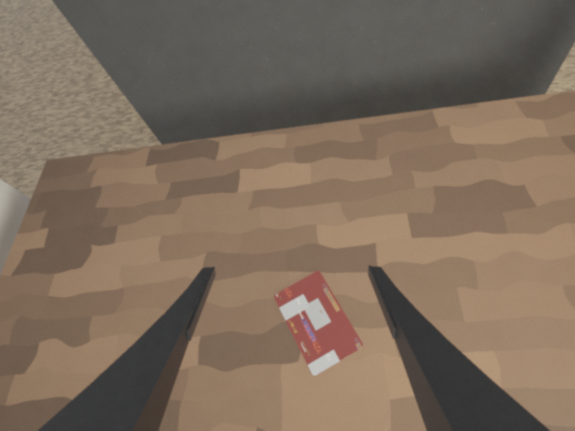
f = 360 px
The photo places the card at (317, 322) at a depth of 34cm.
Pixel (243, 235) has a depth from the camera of 41cm.
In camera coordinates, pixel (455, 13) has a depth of 60cm.
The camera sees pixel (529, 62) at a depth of 68cm.
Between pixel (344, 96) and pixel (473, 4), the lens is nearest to pixel (473, 4).
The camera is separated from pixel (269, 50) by 66cm.
